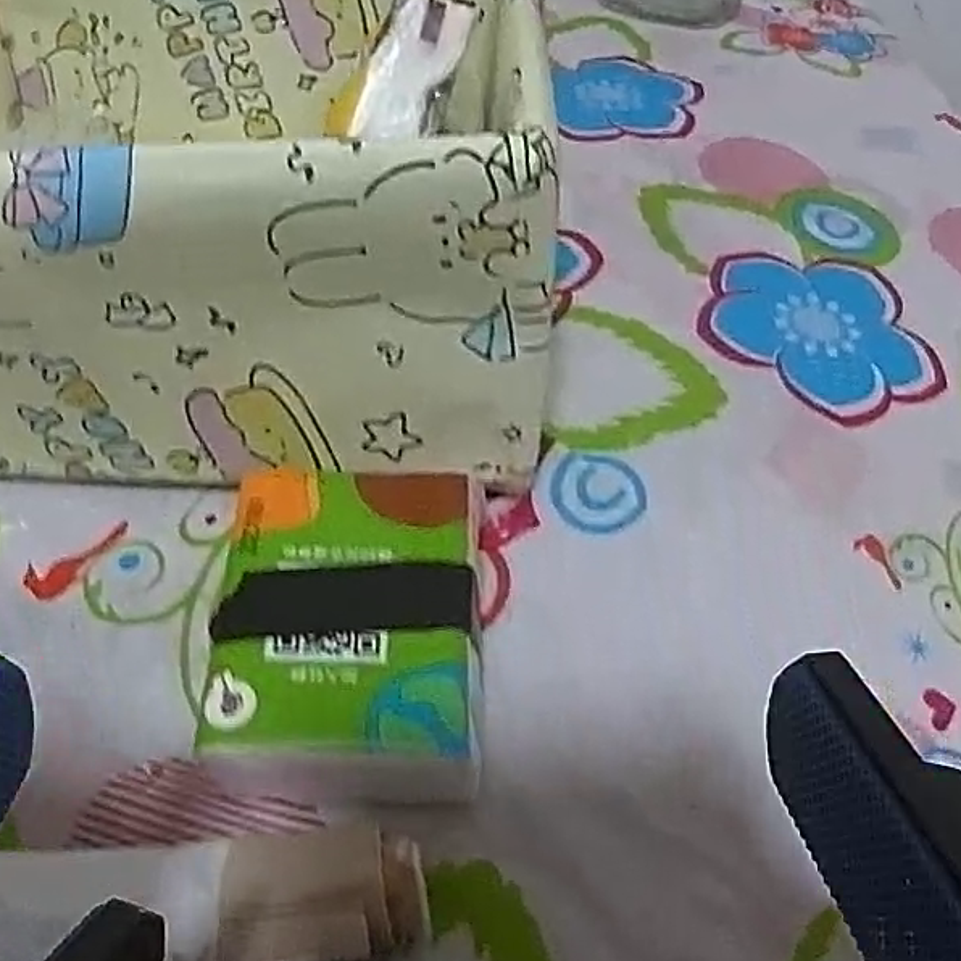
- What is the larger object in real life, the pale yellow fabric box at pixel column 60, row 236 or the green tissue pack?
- the pale yellow fabric box
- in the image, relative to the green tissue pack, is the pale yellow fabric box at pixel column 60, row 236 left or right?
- left
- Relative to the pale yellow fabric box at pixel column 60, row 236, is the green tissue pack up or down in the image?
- down
